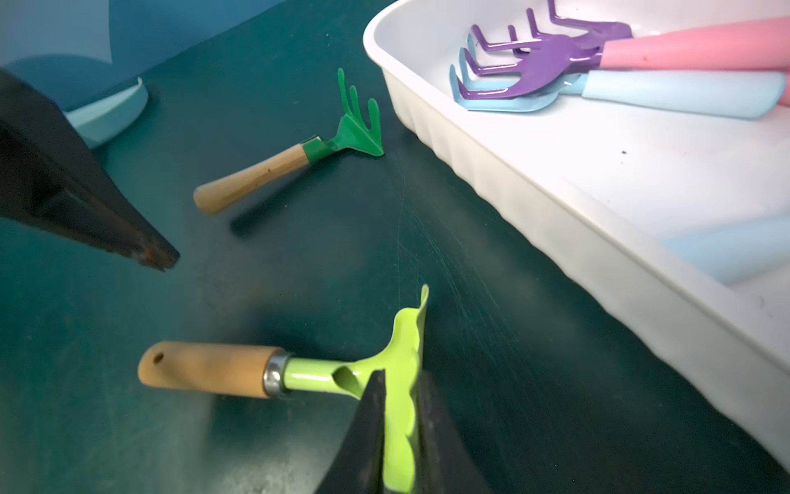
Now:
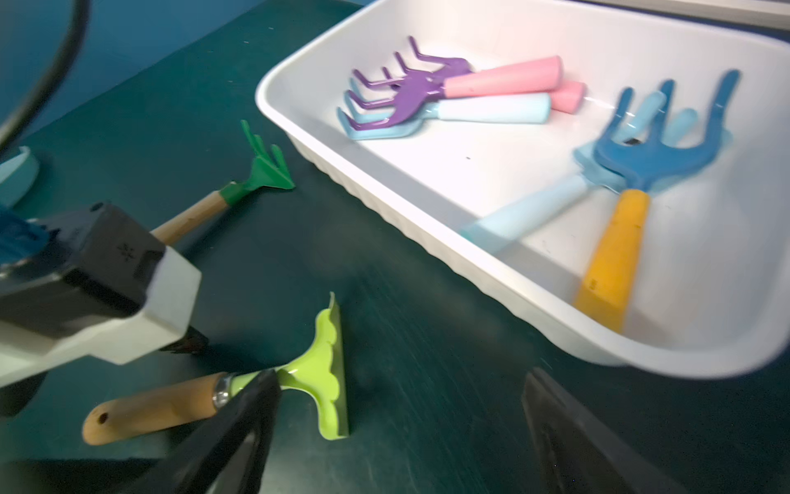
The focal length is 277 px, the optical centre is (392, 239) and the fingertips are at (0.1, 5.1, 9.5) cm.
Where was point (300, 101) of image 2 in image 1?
[408, 53]
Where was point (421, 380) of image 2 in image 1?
[536, 457]
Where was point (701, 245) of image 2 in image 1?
out of view
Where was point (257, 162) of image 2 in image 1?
[344, 121]
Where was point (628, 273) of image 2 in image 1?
out of view
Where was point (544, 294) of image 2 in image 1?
out of view
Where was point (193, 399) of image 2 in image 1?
[243, 369]
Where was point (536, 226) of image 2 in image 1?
[754, 271]
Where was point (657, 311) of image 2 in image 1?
out of view
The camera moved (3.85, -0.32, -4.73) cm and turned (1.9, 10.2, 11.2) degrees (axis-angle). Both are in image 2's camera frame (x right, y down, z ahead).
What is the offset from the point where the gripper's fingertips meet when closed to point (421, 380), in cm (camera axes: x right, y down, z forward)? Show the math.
In image 1: (536, 457)
Lens distortion: small
Corrected for the turn = (536, 457) rotated by (-1.9, -10.2, -11.2) degrees = (518, 427)
Parallax in x = 518 − 421 = 97 px
Pixels from centre = 518 − 392 = 126 px
Depth = (focal length × move right − pixels from centre × move ahead) / parallax = (277 × 3.85 − 126 × (-4.73)) / 97 = (1066.45 − (-595.98)) / 97 = 1662.43 / 97 = 17.1 cm
Right of the camera ≈ 1.8 cm
Down from the camera ≈ 8.2 cm
Offset = (right, down, depth) − fingertips = (1.8, 8.2, 17.1) − (0.1, 5.1, 9.5) = (1.7, 3.1, 7.6) cm
Would the fingertips close on that exact spot? no
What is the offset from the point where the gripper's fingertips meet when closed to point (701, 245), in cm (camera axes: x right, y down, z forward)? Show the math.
In image 1: out of view, so can't triangulate
Depth by eye ≈ 18.8 cm
Right of the camera = (x − centre x) × depth / focal length = (701 − 392) × 18.8 / 277 = 21.0 cm
Down from the camera = (y − centre y) × depth / focal length = (245 − 239) × 18.8 / 277 = 0.4 cm
Offset = (right, down, depth) − fingertips = (21.0, 0.4, 18.8) − (0.1, 5.1, 9.5) = (20.9, -4.7, 9.3) cm
Would the fingertips close on that exact spot? no
